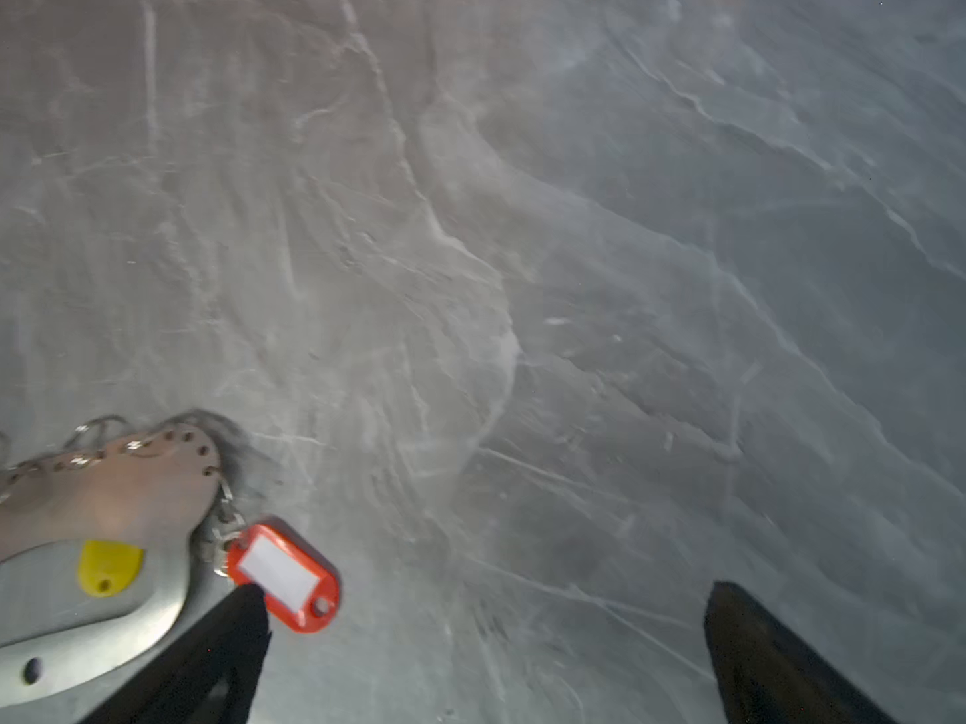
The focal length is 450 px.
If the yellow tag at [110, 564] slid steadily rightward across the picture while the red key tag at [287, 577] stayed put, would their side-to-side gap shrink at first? yes
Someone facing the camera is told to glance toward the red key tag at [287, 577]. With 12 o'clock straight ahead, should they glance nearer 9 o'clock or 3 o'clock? 3 o'clock
